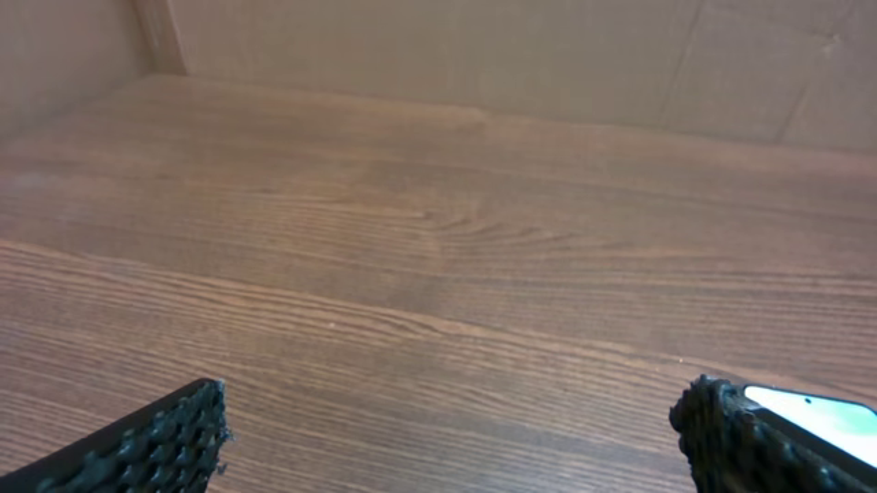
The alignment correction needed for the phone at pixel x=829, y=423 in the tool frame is 22 cm right and 13 cm down.
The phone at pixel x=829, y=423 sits 28 cm from the gripper's fingertips.
